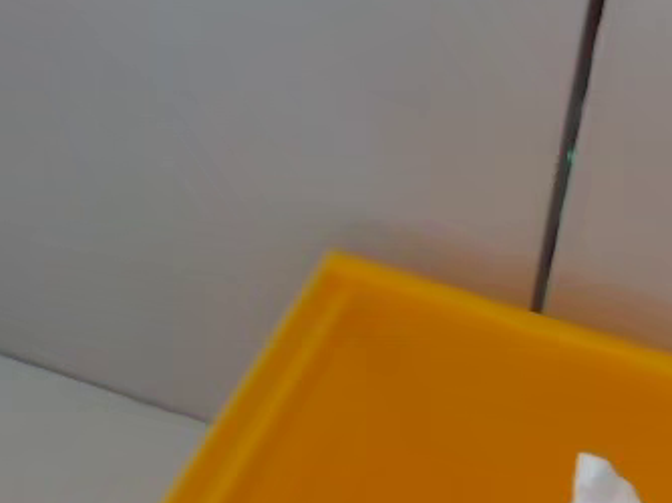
Of the surface at (127, 85) and the surface at (95, 421), the one with the larger depth is the surface at (95, 421).
Of the surface at (578, 190) and the surface at (113, 151), the one with the larger depth is the surface at (113, 151).
The depth of the surface at (194, 133) is 0.355 m.
From the look of it, the surface at (365, 349) is 0.346 m from the camera.
The estimated depth of the surface at (137, 131) from the camera is 0.363 m.
Taking depth into account, the surface at (137, 131) and the surface at (127, 85) are 0.016 m apart.
A straight line from the surface at (95, 421) to the surface at (365, 349) would be 0.141 m long.
The real-world distance between the surface at (194, 133) and the surface at (113, 151) is approximately 0.032 m.
